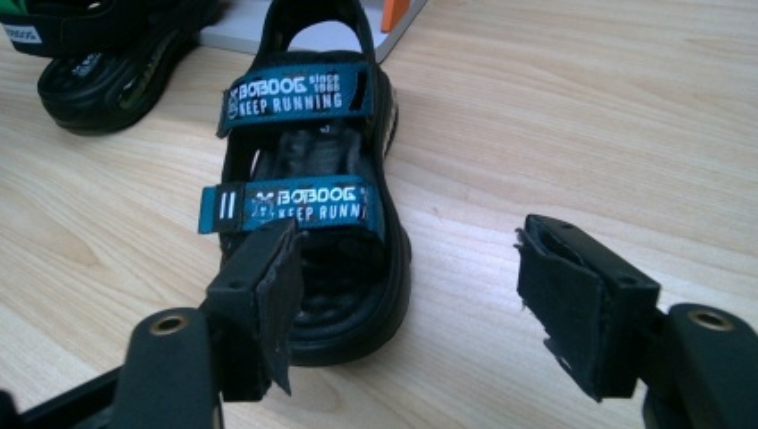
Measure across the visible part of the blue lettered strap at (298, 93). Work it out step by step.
Real size ≈ 6.2 cm
Opposite edges: (221, 105), (370, 83)
Apparent size = sqrt((370 - 221)^2 + (105 - 83)^2) = 151 px
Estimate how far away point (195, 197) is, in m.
0.23
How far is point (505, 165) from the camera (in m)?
0.22
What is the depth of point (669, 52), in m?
0.25
